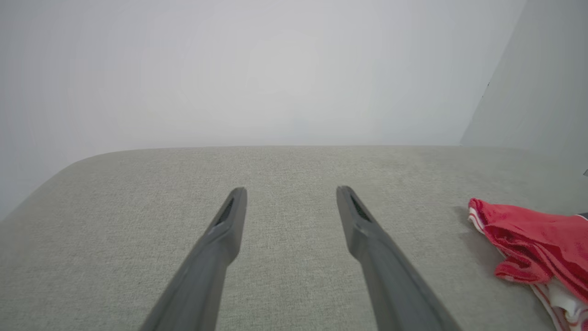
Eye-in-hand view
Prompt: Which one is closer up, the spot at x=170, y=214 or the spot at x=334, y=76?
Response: the spot at x=170, y=214

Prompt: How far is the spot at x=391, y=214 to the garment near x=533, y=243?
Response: 140 mm

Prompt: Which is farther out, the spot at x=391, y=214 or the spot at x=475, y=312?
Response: the spot at x=391, y=214

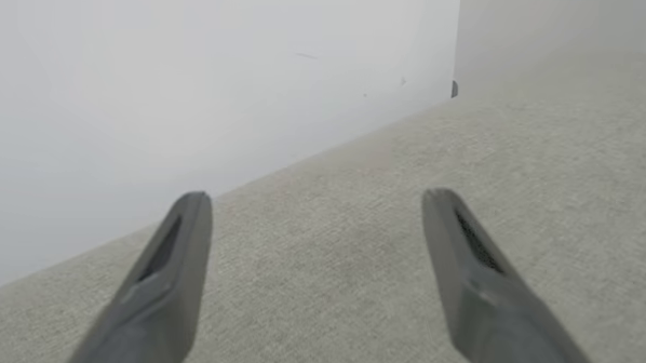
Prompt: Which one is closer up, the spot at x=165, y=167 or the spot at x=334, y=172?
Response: the spot at x=334, y=172

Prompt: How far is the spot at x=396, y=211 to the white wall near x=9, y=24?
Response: 279 mm

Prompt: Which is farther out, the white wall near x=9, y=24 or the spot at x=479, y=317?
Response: the white wall near x=9, y=24

